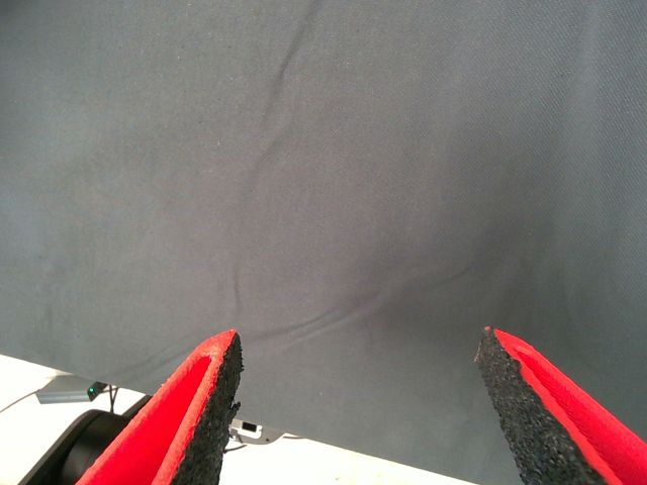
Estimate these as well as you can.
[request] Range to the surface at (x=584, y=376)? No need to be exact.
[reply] Around 0.21 metres
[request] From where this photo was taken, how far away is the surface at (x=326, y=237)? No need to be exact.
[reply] Around 0.21 metres
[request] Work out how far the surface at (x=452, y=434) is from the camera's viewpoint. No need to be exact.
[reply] Around 0.23 metres
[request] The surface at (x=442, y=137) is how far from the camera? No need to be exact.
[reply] Around 0.18 metres
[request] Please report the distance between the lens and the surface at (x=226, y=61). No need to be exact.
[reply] Around 0.18 metres
